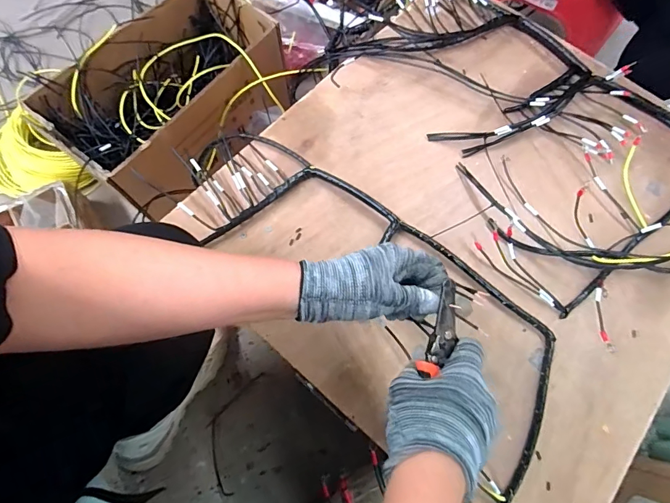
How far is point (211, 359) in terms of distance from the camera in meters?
0.74

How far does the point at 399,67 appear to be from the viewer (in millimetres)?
619

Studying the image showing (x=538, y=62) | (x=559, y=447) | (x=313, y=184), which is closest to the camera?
(x=559, y=447)

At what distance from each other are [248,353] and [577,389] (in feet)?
1.76

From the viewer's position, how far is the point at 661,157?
580 mm

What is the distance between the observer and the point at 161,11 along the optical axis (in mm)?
728

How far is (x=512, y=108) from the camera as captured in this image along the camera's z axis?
600 mm

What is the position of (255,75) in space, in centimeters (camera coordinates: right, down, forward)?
(-13.6, -30.6, 71.7)

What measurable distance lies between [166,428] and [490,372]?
0.50 metres

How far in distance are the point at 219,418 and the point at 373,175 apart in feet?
1.63

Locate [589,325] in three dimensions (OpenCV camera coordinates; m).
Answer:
(0.315, 0.091, 0.503)

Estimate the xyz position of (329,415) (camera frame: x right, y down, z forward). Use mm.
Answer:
(-7, 280, 731)

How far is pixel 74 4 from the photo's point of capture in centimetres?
102.0

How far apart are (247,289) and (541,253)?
38.0 cm

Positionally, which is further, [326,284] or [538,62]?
[538,62]

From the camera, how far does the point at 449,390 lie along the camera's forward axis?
0.32 metres

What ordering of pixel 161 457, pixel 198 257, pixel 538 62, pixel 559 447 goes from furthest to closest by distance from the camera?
pixel 161 457, pixel 538 62, pixel 559 447, pixel 198 257

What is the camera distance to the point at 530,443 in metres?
0.46

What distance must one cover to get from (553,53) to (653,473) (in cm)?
66.3

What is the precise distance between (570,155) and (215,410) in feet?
2.31

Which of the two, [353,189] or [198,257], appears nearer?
[198,257]

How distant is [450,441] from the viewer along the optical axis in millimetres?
296
